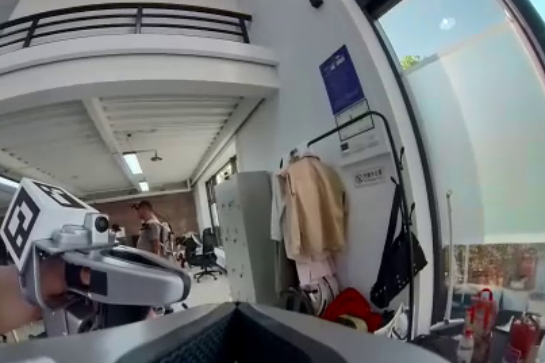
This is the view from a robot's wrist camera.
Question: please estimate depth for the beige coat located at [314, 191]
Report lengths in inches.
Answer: 57.0

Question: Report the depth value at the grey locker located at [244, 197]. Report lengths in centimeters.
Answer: 232.1

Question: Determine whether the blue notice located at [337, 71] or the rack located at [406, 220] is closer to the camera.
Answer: rack

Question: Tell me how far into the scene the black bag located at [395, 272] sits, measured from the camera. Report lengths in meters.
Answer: 0.855

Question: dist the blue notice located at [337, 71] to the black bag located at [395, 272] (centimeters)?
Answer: 141.8

